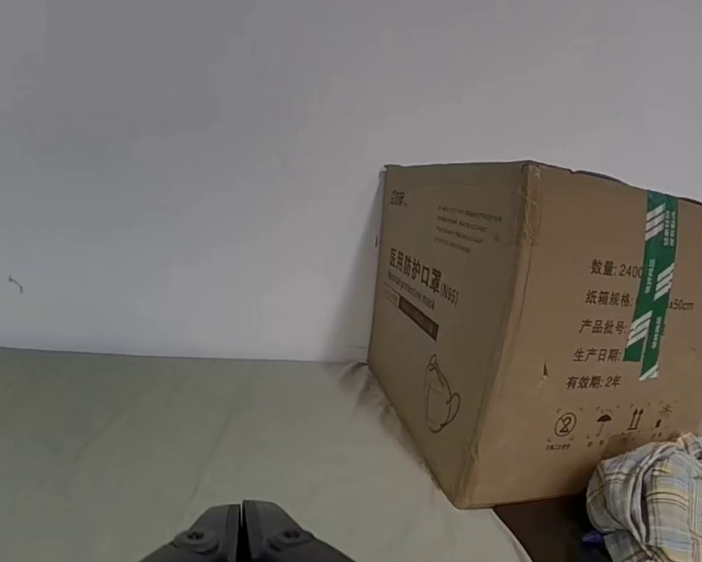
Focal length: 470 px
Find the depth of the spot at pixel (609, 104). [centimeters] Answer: 124.5 centimeters
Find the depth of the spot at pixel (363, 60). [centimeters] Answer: 107.3 centimeters
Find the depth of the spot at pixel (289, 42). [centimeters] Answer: 102.5 centimeters
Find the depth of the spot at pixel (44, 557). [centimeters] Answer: 40.7 centimeters
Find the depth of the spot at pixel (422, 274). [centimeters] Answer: 89.5 centimeters
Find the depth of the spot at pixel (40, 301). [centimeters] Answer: 100.4 centimeters
